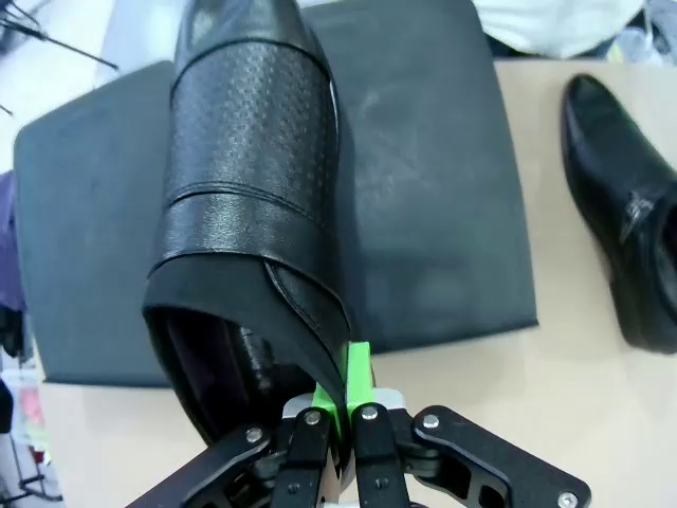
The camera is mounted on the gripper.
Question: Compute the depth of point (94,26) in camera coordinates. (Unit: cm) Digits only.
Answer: 135

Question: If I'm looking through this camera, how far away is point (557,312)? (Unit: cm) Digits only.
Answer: 30

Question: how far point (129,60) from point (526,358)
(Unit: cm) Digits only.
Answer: 168

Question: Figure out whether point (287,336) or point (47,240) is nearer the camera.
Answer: point (287,336)

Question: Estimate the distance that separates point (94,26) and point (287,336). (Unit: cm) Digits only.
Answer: 209

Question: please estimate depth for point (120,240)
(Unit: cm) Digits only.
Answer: 26

